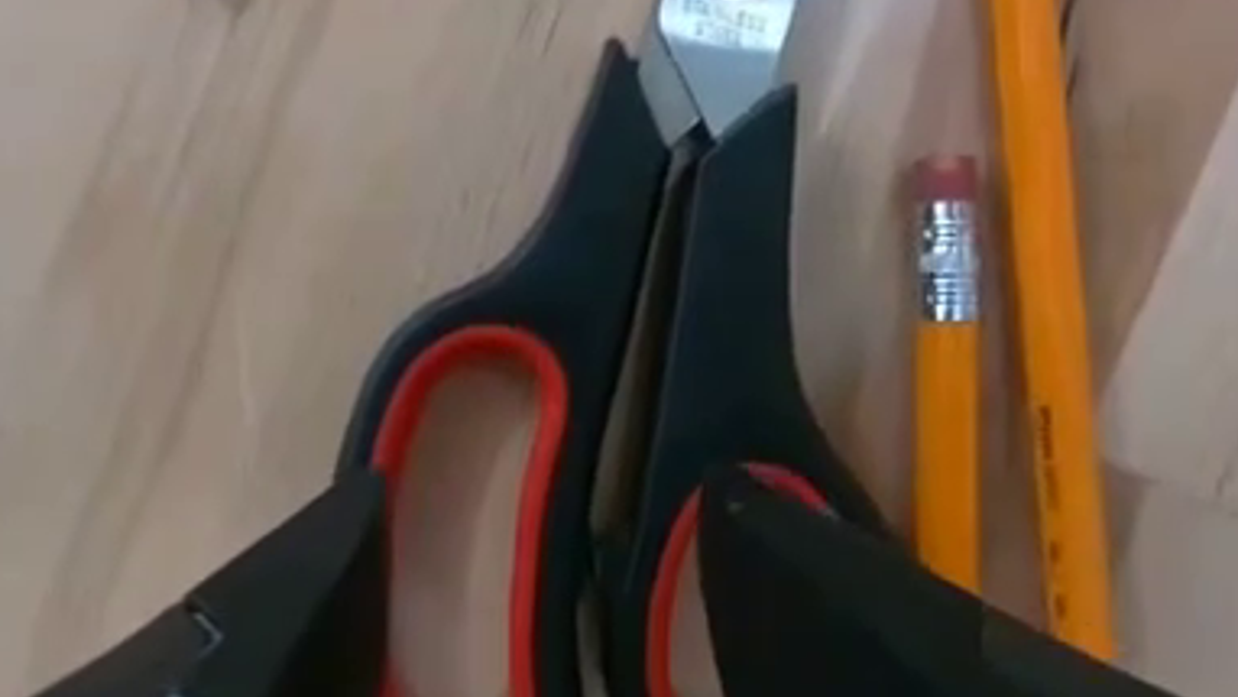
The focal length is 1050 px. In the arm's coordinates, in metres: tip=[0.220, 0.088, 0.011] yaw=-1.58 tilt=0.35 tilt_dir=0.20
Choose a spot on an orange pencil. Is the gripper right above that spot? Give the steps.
Orange pencil: at (941, 176)
Spot straight below the gripper: (565, 495)
Gap right in the picture: about 0.048 m
Gap up in the picture: about 0.039 m
Picture right, in the arm's axes = (cos(yaw), sin(yaw)) = (cos(-1.58), sin(-1.58)) = (-0.009, -1.000)
Picture up, in the arm's axes = (-sin(yaw), cos(yaw)) = (1.000, -0.009)
Move = gap right * picture right + gap up * picture up = 0.048 * (-0.009, -1.000) + 0.039 * (1.000, -0.009) = (0.039, -0.048) m
New position = tip + move = (0.220, 0.088) + (0.039, -0.048) = (0.259, 0.040) m
Length of the move = sqrt(0.039^2 + (-0.048)^2) = 0.062 m
Lined up (within 0.02 m)? 0.062 >= 0.02, so no
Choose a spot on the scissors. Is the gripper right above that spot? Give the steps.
Scissors: at (640, 283)
Spot straight below the gripper: (565, 495)
Gap right in the picture: about 0.010 m
Gap up in the picture: about 0.026 m
Picture right, in the arm's axes = (cos(yaw), sin(yaw)) = (cos(-1.58), sin(-1.58)) = (-0.009, -1.000)
Picture up, in the arm's axes = (-sin(yaw), cos(yaw)) = (1.000, -0.009)
Move = gap right * picture right + gap up * picture up = 0.010 * (-0.009, -1.000) + 0.026 * (1.000, -0.009) = (0.026, -0.010) m
New position = tip + move = (0.220, 0.088) + (0.026, -0.010) = (0.246, 0.078) m
Length of the move = sqrt(0.026^2 + (-0.010)^2) = 0.028 m
Lined up (within 0.02 m)? 0.028 >= 0.02, so no
